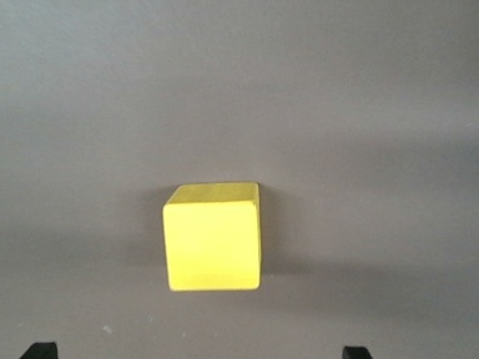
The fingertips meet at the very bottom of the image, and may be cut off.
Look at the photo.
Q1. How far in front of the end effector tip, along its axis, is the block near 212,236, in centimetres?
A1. about 9.5 cm

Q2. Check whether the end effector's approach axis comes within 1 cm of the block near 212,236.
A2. no

